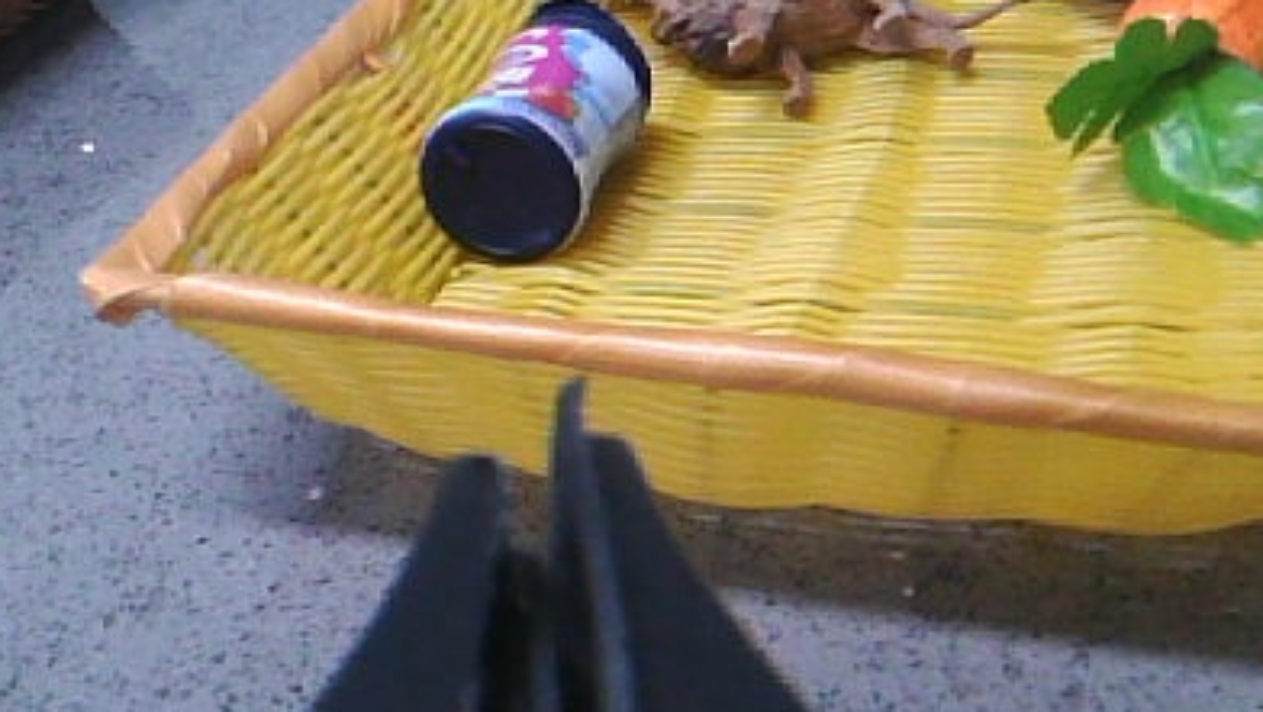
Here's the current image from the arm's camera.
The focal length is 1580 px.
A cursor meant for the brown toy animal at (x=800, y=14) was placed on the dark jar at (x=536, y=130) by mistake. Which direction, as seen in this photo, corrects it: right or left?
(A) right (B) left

A

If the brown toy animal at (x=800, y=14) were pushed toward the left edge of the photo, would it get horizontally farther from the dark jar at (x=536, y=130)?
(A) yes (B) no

B

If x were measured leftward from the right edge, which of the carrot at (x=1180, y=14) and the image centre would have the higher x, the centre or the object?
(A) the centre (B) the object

A

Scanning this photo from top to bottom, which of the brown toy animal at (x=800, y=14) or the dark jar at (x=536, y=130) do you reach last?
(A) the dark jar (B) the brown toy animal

A

